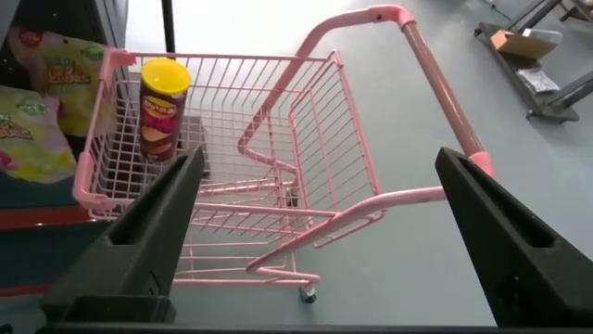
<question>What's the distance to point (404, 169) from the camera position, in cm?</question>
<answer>around 162.3 cm</answer>
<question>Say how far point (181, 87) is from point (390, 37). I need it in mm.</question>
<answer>around 2031 mm</answer>
